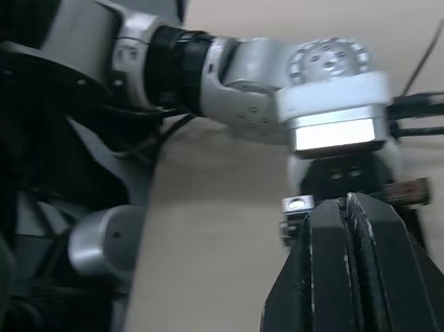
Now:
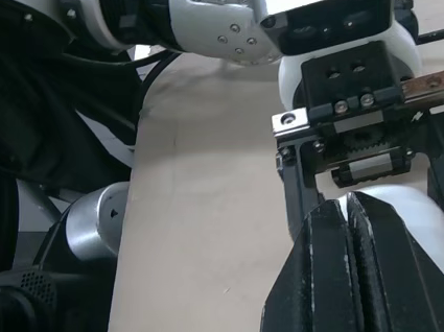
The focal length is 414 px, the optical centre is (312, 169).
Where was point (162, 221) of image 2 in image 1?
[173, 257]
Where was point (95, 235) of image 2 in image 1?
[97, 253]
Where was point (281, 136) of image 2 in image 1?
[291, 215]
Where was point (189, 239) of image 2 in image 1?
[195, 274]
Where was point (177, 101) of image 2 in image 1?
[190, 150]
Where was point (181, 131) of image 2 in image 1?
[193, 177]
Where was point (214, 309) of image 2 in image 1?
out of view
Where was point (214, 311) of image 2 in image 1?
out of view
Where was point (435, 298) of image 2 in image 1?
on the gripper
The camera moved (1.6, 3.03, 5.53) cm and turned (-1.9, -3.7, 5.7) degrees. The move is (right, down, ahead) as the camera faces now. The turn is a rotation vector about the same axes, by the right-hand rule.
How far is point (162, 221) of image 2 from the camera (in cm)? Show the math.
Match in image 1: (173, 257)
Lens distortion: small
With the camera's turn undone = (173, 257) rotated by (1.9, 3.7, -5.7) degrees = (211, 253)
Disparity in x = 211 - 162 = 49 px
Pixels from centre = 211 - 312 = -101 px
Depth = (focal length × move right - pixels from centre × move ahead) / disparity = (414 × 1.6 - (-101) × 5.53) / 49 = (662.4 - (-558.53)) / 49 = 1220.93 / 49 = 24.9 cm
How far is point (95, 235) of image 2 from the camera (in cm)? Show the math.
Match in image 1: (97, 253)
Lens distortion: small
With the camera's turn undone = (97, 253) rotated by (1.9, 3.7, -5.7) degrees = (139, 255)
Disparity in x = 139 - 95 = 44 px
Pixels from centre = 139 - 312 = -173 px
Depth = (focal length × move right - pixels from centre × move ahead) / disparity = (414 × 1.6 - (-173) × 5.53) / 44 = (662.4 - (-956.69)) / 44 = 1619.09 / 44 = 36.8 cm
